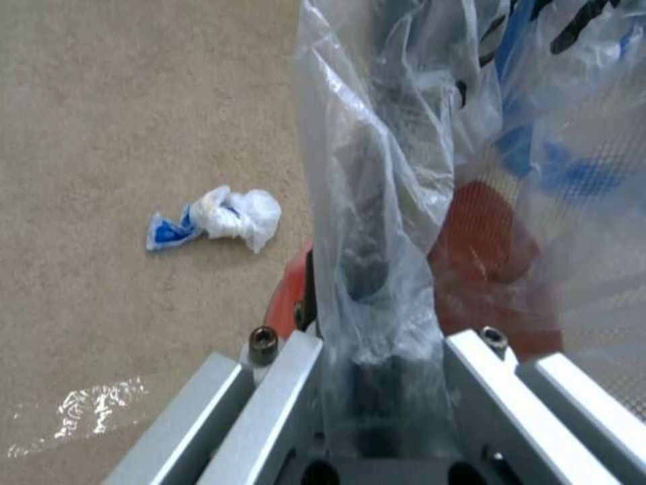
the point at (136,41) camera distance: 61.8 cm.
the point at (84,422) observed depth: 37.1 cm.
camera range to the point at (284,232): 57.3 cm.
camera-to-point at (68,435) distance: 36.2 cm.
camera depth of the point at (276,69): 73.4 cm.
